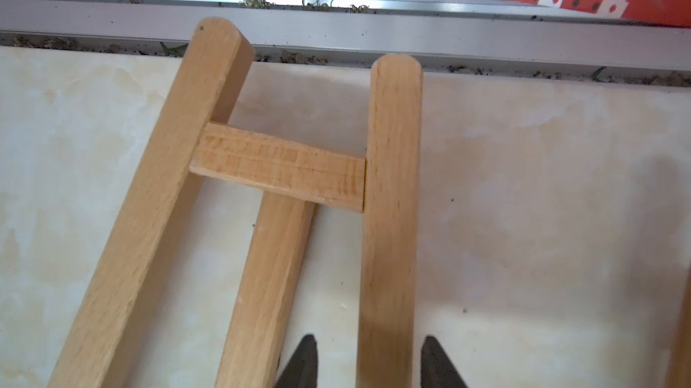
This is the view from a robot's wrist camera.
1. alignment move for the light brown wooden easel near (x=302, y=176)? Tell me briefly.
I'd say 22 millimeters left and 39 millimeters up.
2. The light brown wooden easel near (x=302, y=176): how far in front of the fingers, along the direction the hand points? Tell me briefly.
37 millimeters ahead.
